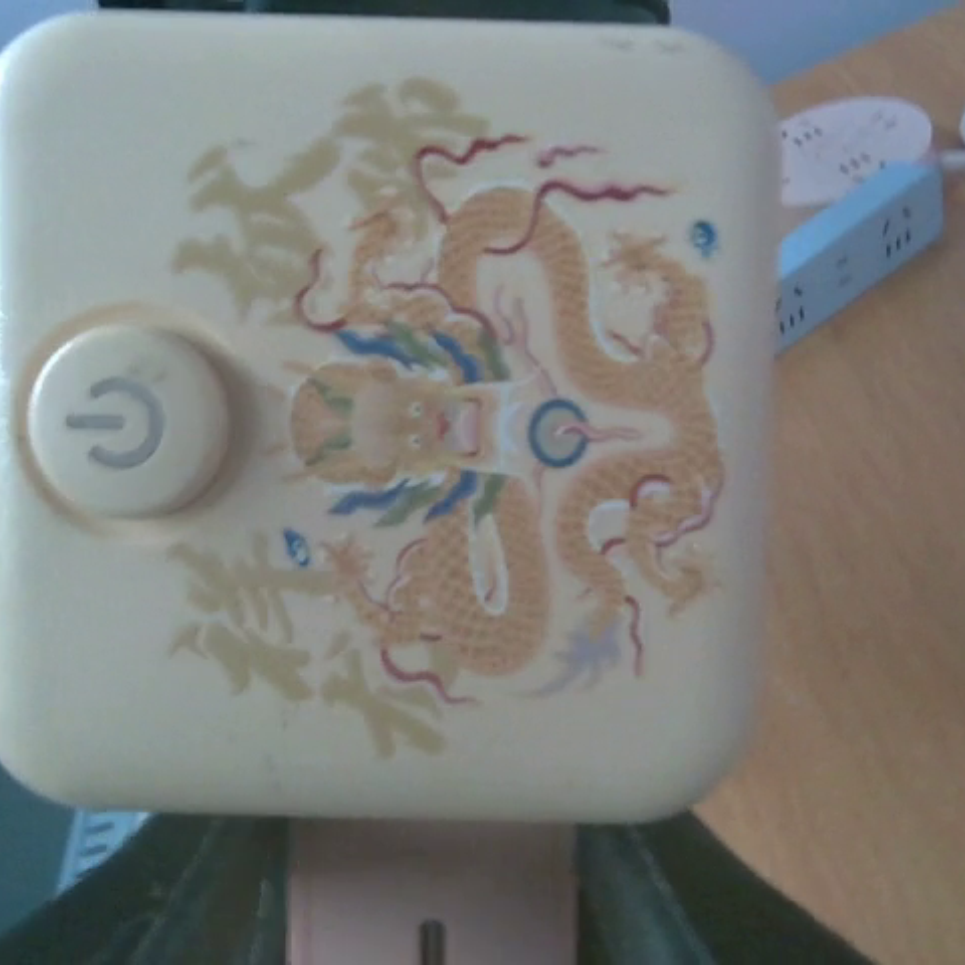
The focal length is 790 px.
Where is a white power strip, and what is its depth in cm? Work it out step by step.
Pixel: (851, 246)
Endpoints: (824, 211), (877, 285)
Size in pixels = √((877 − 824)² + (285 − 211)²) = 91 px
Physical size ≈ 4.9 cm
Distance from the camera = focal length × physical size / size in pixels = 790 × 4.9 / 91 = 42.5 cm
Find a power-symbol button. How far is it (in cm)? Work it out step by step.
Pixel: (127, 417)
Endpoints: (29, 421), (228, 421)
Size in pixels = 228 − 29 = 199 px
Physical size ≈ 1.4 cm
Distance from the camera = focal length × physical size / size in pixels = 790 × 1.4 / 199 = 5.6 cm
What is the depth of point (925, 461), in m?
0.344
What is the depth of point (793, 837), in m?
0.279
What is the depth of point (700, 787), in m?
0.059
